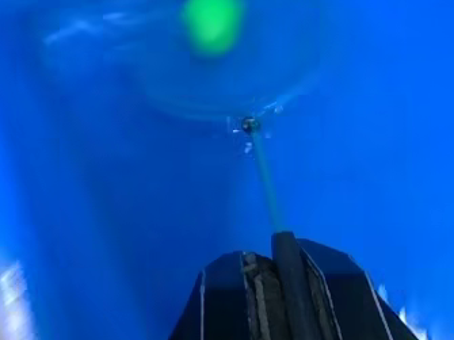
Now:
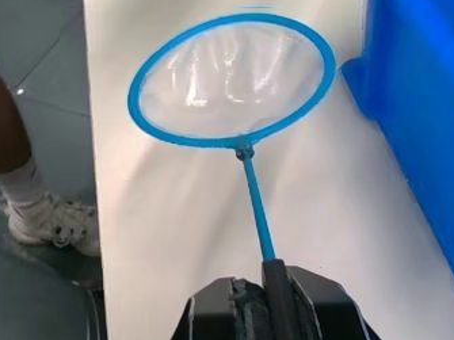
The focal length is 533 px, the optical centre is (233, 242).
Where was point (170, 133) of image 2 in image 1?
moved
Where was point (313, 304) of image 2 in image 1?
on the gripper
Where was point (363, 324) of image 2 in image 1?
on the gripper
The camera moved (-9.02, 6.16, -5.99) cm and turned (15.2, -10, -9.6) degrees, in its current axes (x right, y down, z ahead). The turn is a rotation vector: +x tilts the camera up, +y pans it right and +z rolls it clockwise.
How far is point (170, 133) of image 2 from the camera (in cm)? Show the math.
Match in image 1: it moved, so can't triangulate
Estimated depth ≈ 18.7 cm
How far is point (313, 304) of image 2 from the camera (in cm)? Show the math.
Match in image 1: it moves with the camera, so can't triangulate
Estimated depth ≈ 7.4 cm
